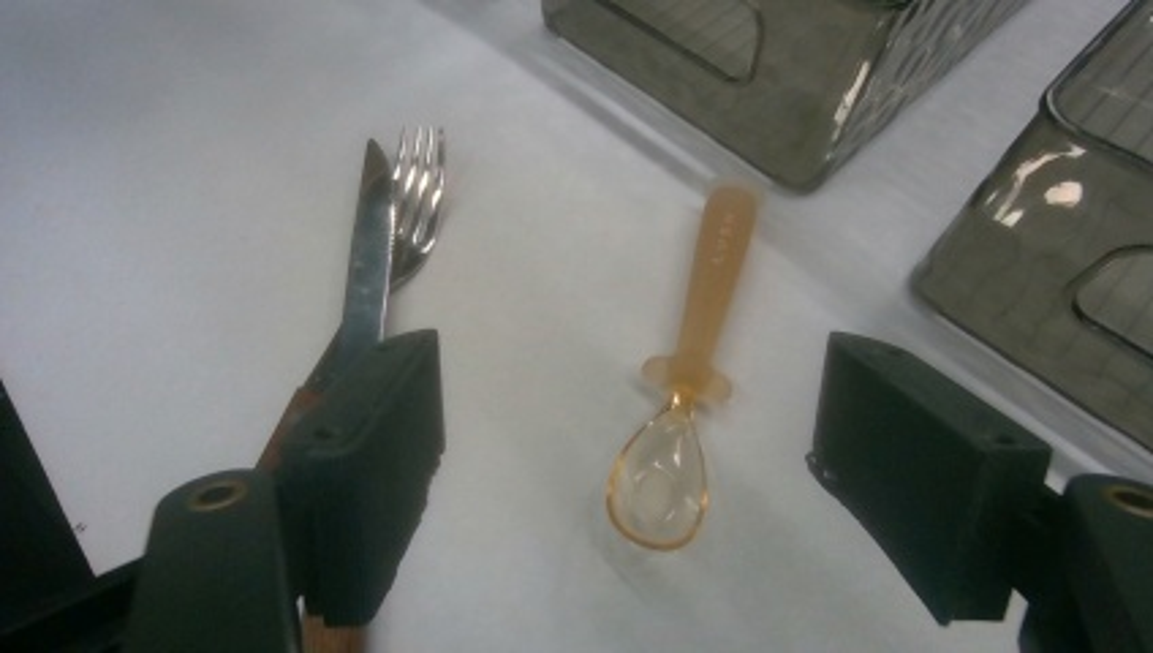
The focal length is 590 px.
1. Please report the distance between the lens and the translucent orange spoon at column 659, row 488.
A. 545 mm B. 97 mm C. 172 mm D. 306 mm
C.
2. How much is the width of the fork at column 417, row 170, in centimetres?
1.8 cm.
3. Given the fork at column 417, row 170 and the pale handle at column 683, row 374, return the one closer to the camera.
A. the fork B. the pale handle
B.
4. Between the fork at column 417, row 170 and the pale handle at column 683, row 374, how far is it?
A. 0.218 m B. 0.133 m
B.
